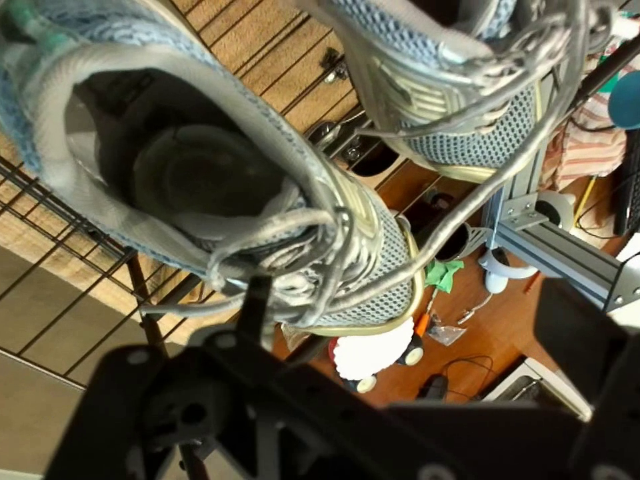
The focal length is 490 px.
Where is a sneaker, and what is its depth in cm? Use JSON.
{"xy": [169, 155], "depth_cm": 20.7}
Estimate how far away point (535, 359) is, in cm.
118.4
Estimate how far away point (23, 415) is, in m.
1.53
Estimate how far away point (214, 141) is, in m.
0.21
